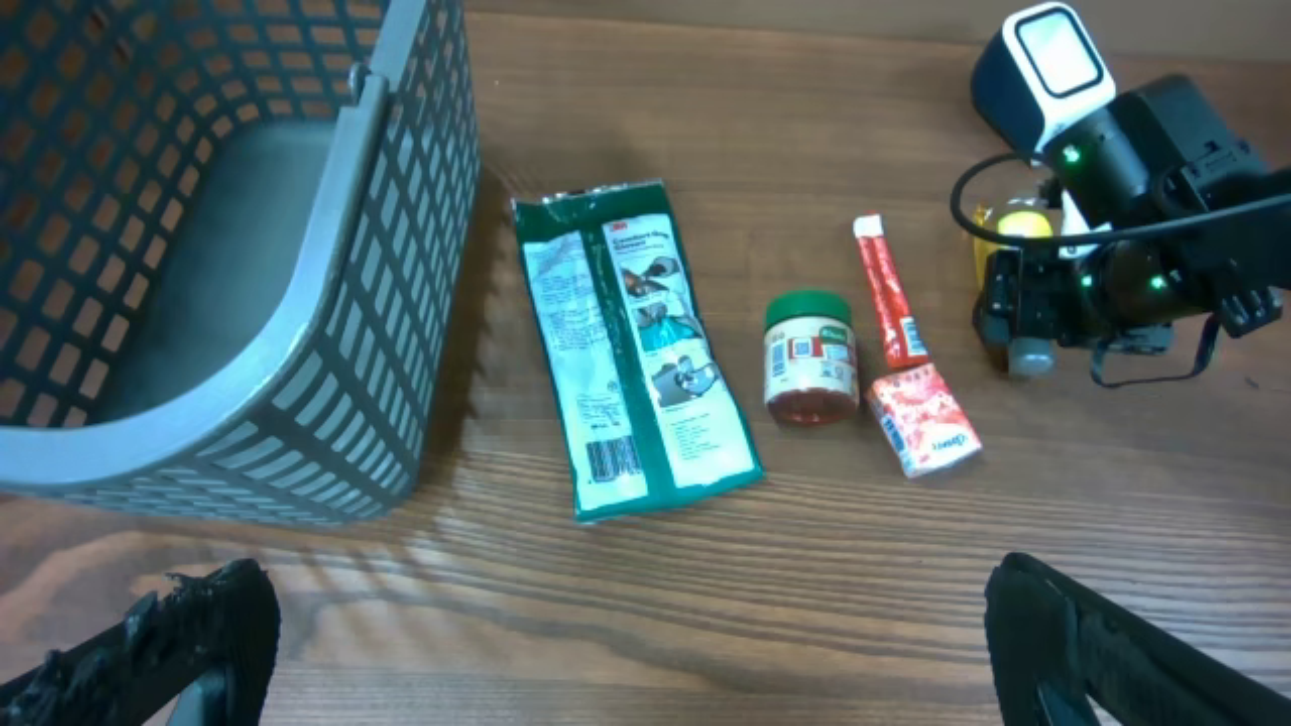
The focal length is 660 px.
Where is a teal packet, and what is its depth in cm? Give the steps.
Pixel: (652, 420)
Edges: (549, 364), (703, 331)
Span in pixels = sqrt((703 - 549)**2 + (364 - 331)**2) = 157 px
Actual span ~ 12.3 cm
Distance from the camera = focal length * actual span / span in pixels = 660 * 12.3 / 157 = 51.7 cm
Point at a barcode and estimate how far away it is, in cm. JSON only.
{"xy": [612, 454], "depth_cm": 47.4}
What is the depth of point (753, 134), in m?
0.643
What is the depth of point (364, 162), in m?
0.244
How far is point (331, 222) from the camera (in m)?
0.227
